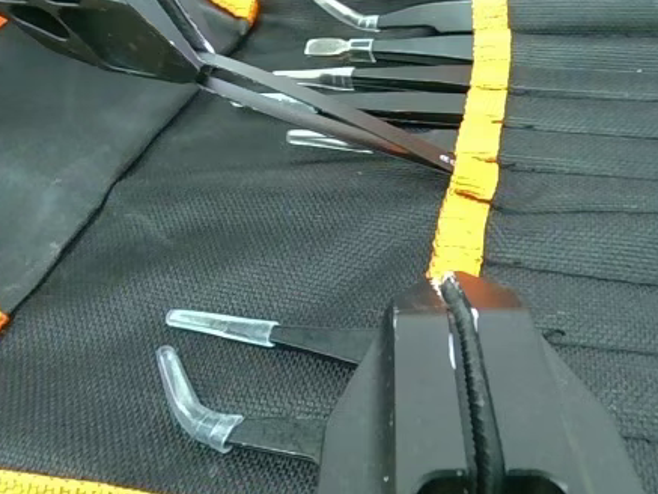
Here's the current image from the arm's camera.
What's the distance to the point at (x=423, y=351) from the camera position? around 0.067 meters
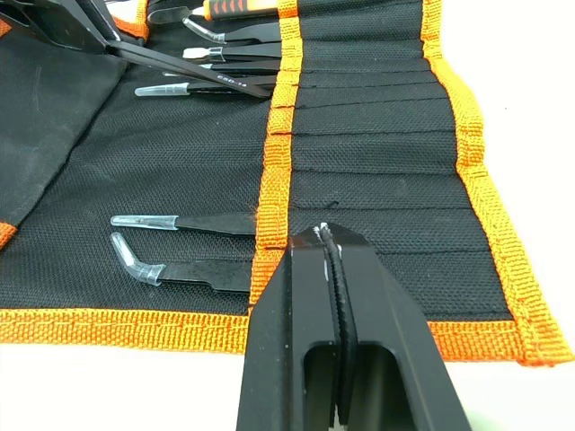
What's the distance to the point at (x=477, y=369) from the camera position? around 0.082 meters
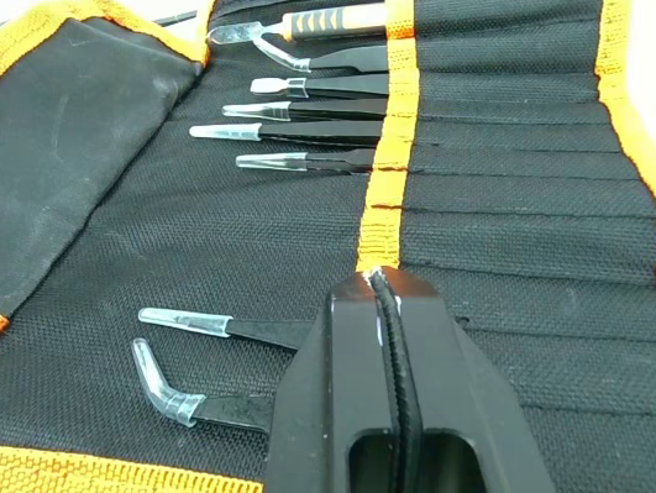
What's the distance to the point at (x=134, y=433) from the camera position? around 0.095 meters
